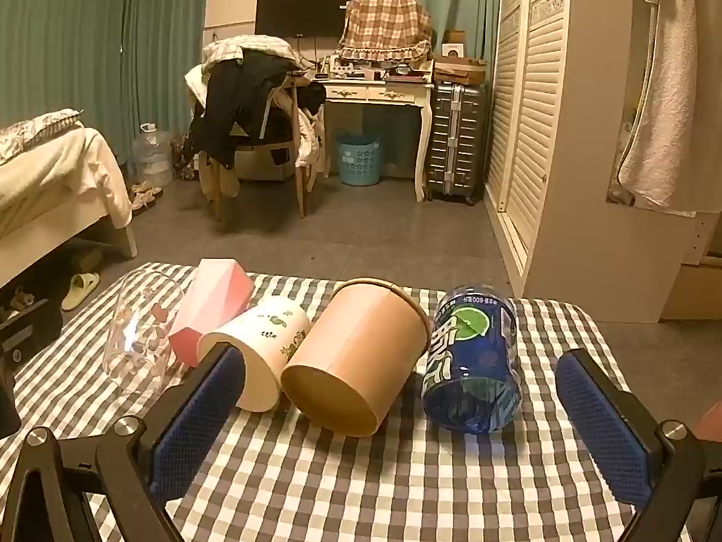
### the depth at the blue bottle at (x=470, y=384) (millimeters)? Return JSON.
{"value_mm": 220}

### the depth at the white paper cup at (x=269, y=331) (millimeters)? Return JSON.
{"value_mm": 250}

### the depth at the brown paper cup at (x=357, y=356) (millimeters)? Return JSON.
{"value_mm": 219}

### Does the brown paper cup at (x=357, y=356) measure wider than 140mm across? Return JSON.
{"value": false}

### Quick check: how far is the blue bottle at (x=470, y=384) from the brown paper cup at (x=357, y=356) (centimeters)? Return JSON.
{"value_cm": 7.3}

